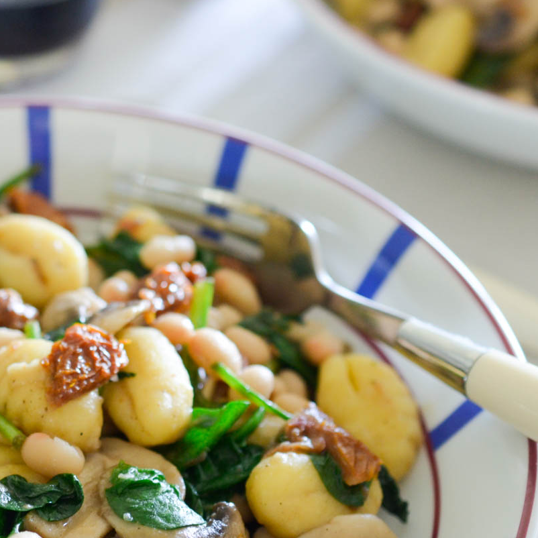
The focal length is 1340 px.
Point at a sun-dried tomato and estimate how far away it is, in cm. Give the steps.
Pixel: (331, 443)
Endpoints: (290, 419), (378, 473)
Size in the image = sqrt((378 - 290)^2 + (473 - 419)^2) = 103 px
Actual size ≈ 2.7 cm
Distance = focal length * actual size / size in the image = 1340 * 2.7 / 103 = 35.1 cm
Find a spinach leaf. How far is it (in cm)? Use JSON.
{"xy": [12, 514], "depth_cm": 32.4}
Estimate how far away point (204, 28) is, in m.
0.560
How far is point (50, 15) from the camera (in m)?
0.483
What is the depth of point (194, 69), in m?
0.536
